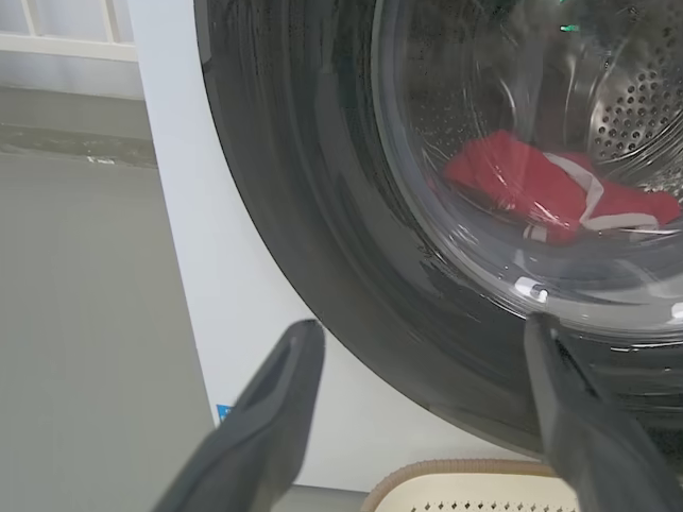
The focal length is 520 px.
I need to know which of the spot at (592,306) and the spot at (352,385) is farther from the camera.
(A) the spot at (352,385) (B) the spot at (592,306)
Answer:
(A) the spot at (352,385)
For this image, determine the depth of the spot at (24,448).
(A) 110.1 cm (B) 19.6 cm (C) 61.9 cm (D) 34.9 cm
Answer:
(C) 61.9 cm
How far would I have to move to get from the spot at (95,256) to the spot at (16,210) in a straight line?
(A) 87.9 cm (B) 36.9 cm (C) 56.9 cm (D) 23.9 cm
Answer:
(D) 23.9 cm
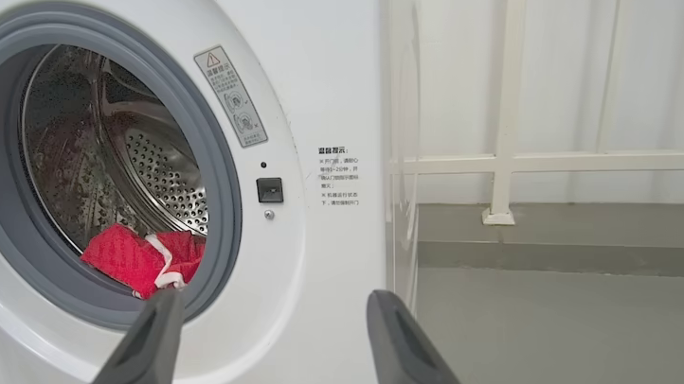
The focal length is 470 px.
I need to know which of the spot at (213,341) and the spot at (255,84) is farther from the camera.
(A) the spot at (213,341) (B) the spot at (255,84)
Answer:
(A) the spot at (213,341)
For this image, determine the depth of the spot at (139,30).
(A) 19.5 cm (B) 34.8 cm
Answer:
(B) 34.8 cm
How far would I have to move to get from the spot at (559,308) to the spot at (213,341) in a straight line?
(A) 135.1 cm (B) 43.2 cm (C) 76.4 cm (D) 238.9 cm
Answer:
(C) 76.4 cm
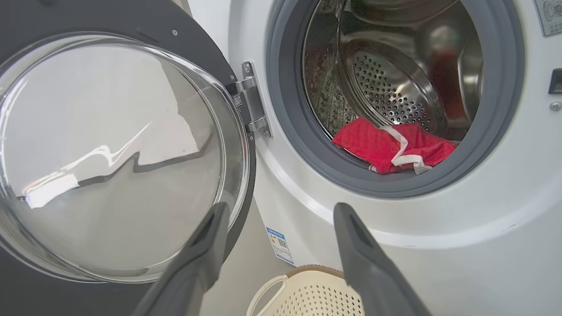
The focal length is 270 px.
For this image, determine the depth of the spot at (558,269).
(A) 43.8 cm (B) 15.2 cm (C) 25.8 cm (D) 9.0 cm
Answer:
(C) 25.8 cm
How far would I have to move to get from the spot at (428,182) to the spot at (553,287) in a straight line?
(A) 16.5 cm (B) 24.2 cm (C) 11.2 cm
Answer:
(A) 16.5 cm
